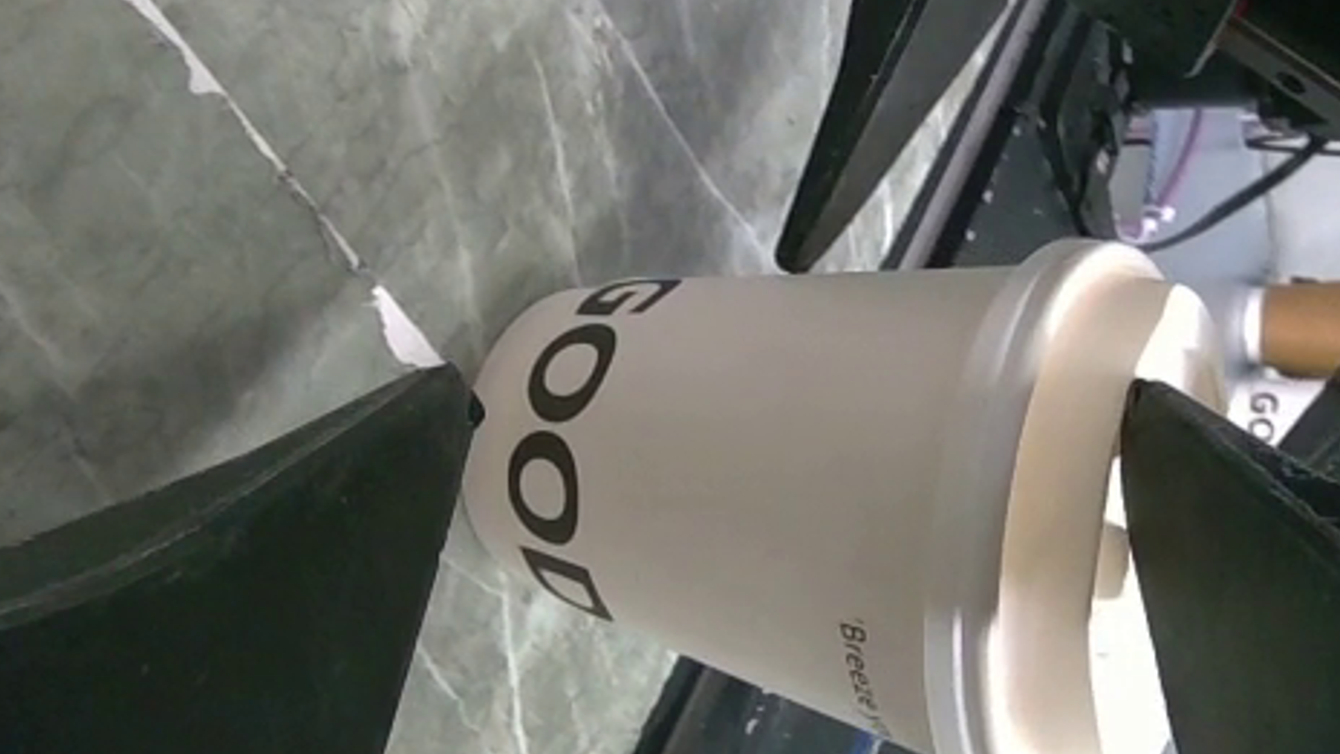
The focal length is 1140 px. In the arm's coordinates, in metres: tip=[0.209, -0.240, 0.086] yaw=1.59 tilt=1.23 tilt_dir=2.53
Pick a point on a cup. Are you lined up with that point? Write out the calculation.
Cup: at (775, 492)
Spot straight below the gripper: (381, 362)
Error right in the image ≈ 0.010 m
Error up in the image ≈ -0.014 m
Image right, in the arm's axes = (cos(yaw), sin(yaw)) = (cos(1.59), sin(1.59)) = (-0.019, 1.000)
Image up, in the arm's axes = (-sin(yaw), cos(yaw)) = (-1.000, -0.019)
Move = error right · image right + error up · image up = 0.010 · (-0.019, 1.000) + (-0.014) · (-1.000, -0.019) = (0.014, 0.010) m
Goal = tip + move = (0.209, -0.240) + (0.014, 0.010) = (0.223, -0.230) m
Length of the move = √(0.014² + 0.010²) = 0.017 m
Lined up (within 0.02 m)? 0.017 < 0.02, so yes
